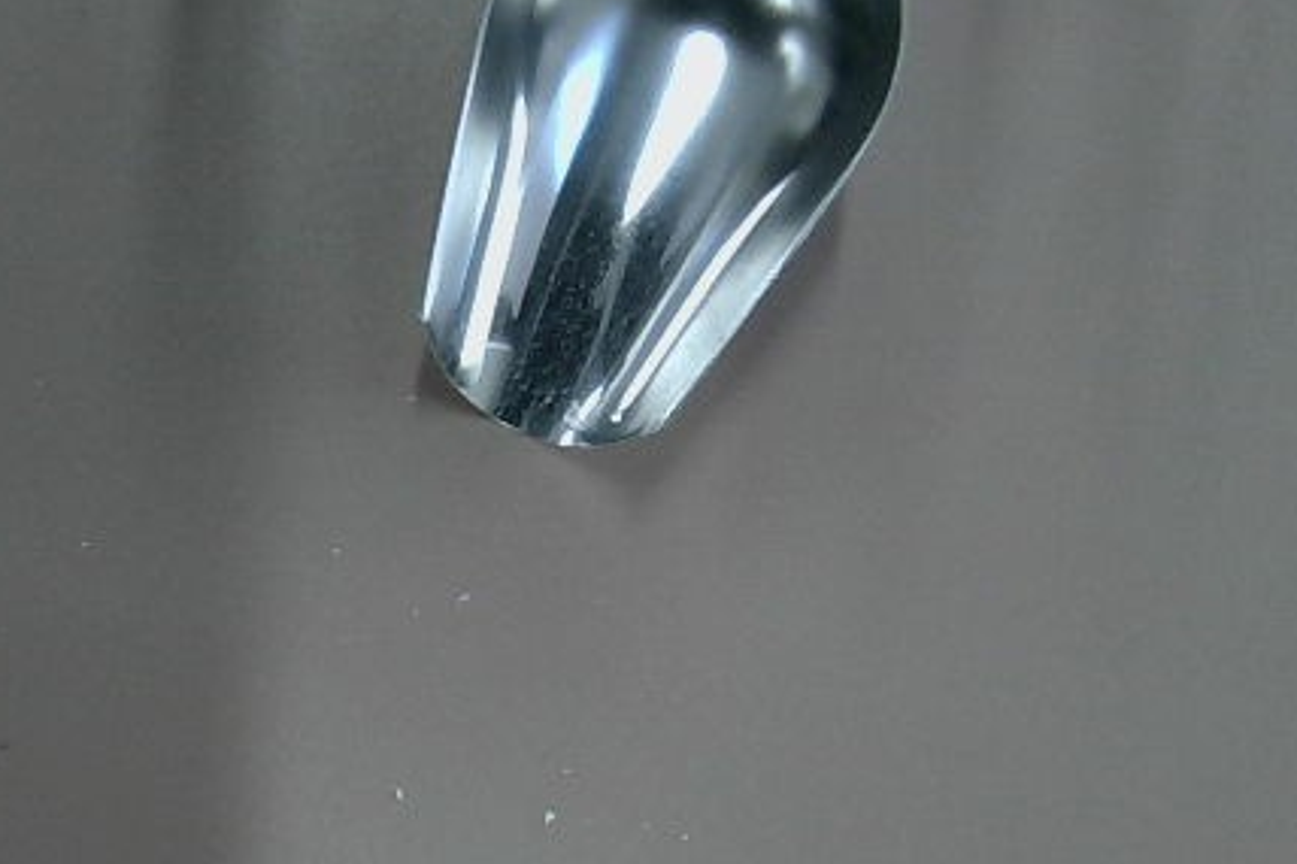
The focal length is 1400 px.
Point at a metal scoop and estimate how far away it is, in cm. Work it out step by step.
Position in the image: (677, 89)
Edge pixels: (461, 118), (823, 208)
Span in the image = √((823 − 461)² + (208 − 118)²) = 373 px
True span ≈ 9.1 cm
Distance = focal length × true span ÷ span in the image = 1400 × 9.1 ÷ 373 = 34.2 cm
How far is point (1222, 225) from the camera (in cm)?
37.0
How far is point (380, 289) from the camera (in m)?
0.37
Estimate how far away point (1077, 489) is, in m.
0.37
